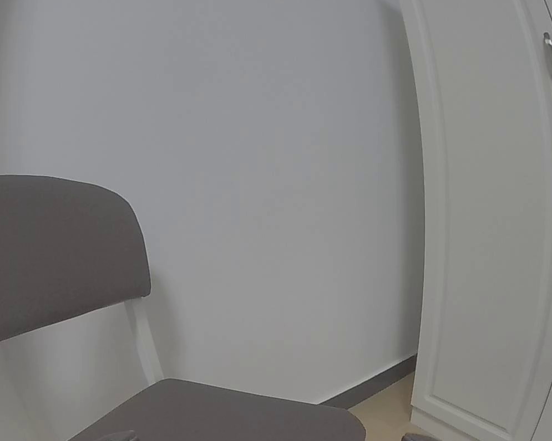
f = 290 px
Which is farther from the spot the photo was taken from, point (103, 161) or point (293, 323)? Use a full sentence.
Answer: Ranking point (103, 161) and point (293, 323) by depth, the farther comes out as point (293, 323).
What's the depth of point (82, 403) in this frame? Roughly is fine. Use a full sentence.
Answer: The z-distance from the camera to point (82, 403) is 47 centimeters.
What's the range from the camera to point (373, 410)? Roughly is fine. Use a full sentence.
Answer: Measured from the camera, point (373, 410) is 87 centimeters away.
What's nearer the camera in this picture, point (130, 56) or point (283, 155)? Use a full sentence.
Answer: Of point (130, 56) and point (283, 155), the camera is closer to point (130, 56).
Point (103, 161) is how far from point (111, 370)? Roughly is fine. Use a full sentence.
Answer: The vector from point (111, 370) to point (103, 161) has a length of 46 centimeters.
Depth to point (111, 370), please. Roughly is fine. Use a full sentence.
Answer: The distance between the lens and point (111, 370) is 51 centimeters.
